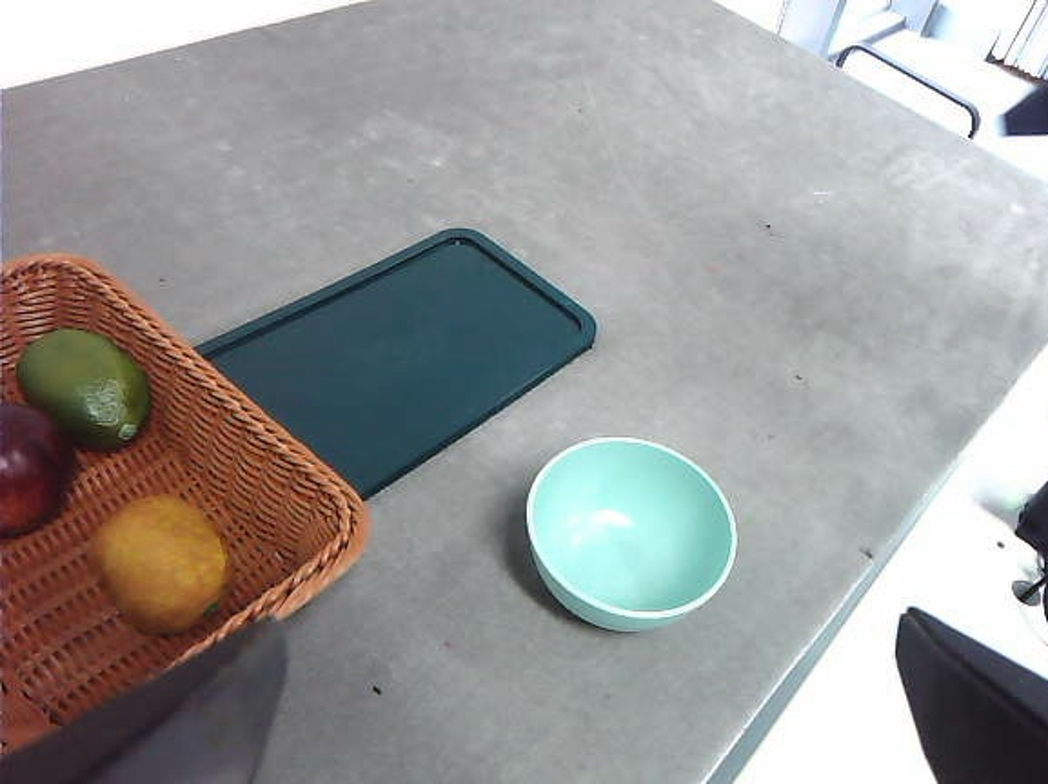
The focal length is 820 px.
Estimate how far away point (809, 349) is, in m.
0.672
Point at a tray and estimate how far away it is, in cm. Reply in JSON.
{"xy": [405, 351], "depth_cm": 58.4}
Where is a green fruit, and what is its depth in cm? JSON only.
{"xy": [84, 385], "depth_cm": 44.5}
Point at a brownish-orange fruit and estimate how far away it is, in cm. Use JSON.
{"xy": [160, 561], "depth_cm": 39.4}
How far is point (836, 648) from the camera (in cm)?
49.7
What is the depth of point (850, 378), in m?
0.657
